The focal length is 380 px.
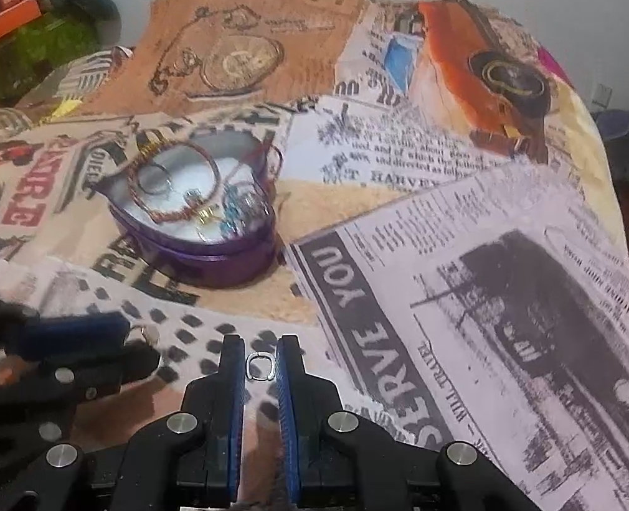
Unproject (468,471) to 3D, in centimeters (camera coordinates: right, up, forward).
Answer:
(3.3, -4.4, 6.6)

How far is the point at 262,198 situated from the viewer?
202 mm

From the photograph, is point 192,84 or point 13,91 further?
point 13,91

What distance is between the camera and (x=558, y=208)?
9.13 inches

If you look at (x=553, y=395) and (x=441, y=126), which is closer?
(x=553, y=395)

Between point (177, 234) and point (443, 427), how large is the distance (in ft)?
0.515

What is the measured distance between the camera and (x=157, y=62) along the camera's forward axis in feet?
1.779

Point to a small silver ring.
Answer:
[260, 365]

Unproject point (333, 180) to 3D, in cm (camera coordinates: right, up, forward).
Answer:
(1.3, 4.9, 25.2)

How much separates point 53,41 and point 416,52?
1.480 meters

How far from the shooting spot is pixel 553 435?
0.415ft

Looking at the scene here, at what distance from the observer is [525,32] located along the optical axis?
571mm

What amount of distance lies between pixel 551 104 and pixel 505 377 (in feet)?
1.720

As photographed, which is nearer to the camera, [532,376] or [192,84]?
[532,376]

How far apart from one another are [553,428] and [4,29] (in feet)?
5.879

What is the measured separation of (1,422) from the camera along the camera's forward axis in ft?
0.251

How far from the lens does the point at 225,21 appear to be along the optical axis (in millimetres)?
550

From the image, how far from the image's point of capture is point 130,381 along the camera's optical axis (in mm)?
138
